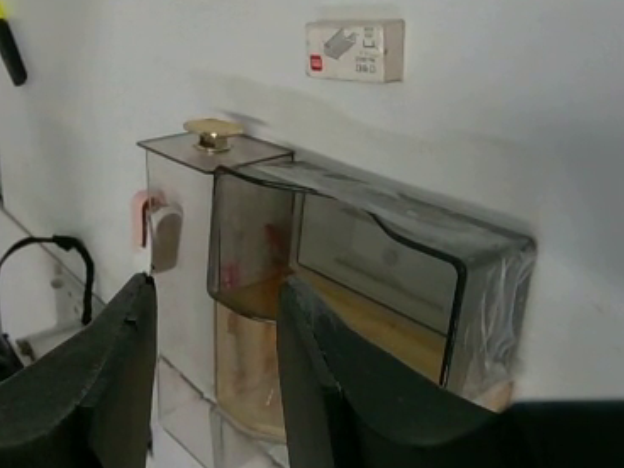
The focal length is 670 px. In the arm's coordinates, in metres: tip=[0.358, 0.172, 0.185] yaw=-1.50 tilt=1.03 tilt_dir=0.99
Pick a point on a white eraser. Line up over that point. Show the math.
White eraser: at (346, 50)
Going straight down, the gripper lands at: (617, 152)
Error right in the image ≈ -0.130 m
Error up in the image ≈ 0.031 m
Image right, in the arm's axes = (cos(yaw), sin(yaw)) = (cos(-1.50), sin(-1.50)) = (0.071, -0.997)
Image up, in the arm's axes = (-sin(yaw), cos(yaw)) = (0.997, 0.071)
Move = error right * image right + error up * image up = -0.130 * (0.071, -0.997) + 0.031 * (0.997, 0.071) = (0.022, 0.132) m
Goal = tip + move = (0.358, 0.172) + (0.022, 0.132) = (0.380, 0.304) m
Distance to move = sqrt(0.022^2 + 0.132^2) = 0.134 m
Lined up already (within 0.02 m)? 0.134 >= 0.02, so no
